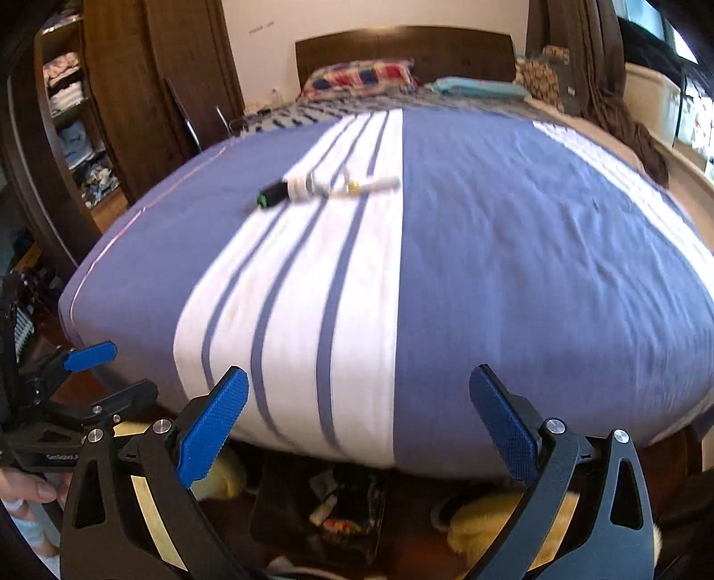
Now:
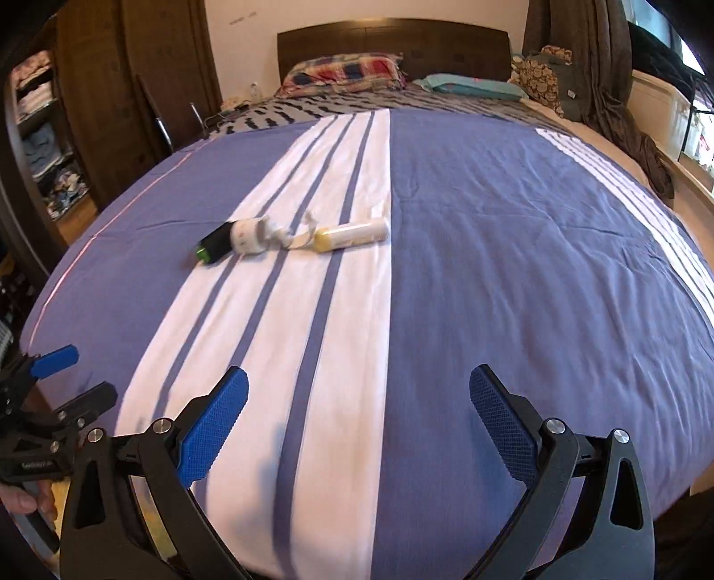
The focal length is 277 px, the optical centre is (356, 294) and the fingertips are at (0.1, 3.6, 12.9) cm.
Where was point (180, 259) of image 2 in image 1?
[239, 208]
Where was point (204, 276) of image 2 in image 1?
[260, 218]
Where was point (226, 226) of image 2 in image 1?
[281, 182]
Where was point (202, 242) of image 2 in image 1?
[261, 192]
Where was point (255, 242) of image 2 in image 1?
[305, 190]
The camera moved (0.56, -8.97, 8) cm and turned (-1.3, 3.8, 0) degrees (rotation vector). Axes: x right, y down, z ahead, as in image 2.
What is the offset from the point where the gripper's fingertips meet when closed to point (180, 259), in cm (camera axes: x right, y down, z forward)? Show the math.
In image 1: (239, 208)
Lens distortion: too large to triangulate
Estimated depth ≈ 26.6 cm
Right of the camera ≈ -20.1 cm
Down from the camera ≈ -4.0 cm
Offset = (right, down, depth) - fingertips = (-20.1, -4.0, 26.6) - (0.1, 3.6, 12.9) = (-20.2, -7.6, 13.7) cm
Between the fingers? no
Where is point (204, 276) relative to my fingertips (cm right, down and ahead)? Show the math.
In image 1: (260, 218)
Lens distortion: too large to triangulate
Estimated depth ≈ 23.8 cm
Right of the camera ≈ -14.7 cm
Down from the camera ≈ -1.7 cm
Offset = (right, down, depth) - fingertips = (-14.7, -1.7, 23.8) - (0.1, 3.6, 12.9) = (-14.8, -5.3, 10.9) cm
Between the fingers? no
